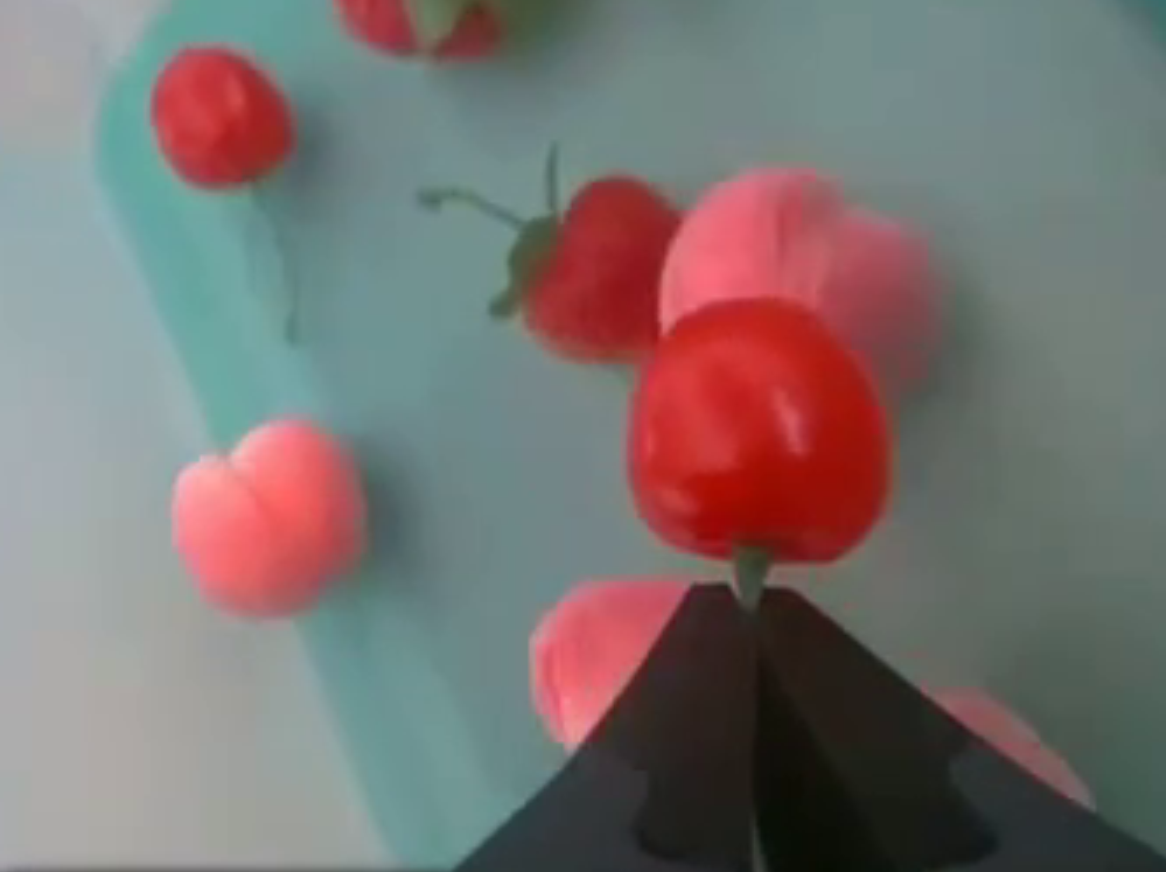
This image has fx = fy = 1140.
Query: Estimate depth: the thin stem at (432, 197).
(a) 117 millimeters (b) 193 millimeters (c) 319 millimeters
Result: (b)
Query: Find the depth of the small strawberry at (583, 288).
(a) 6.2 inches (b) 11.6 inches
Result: (a)
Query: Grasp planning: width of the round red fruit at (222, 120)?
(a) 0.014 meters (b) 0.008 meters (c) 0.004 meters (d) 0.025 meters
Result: (d)
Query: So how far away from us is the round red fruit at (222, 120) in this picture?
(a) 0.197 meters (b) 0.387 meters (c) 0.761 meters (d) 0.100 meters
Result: (a)
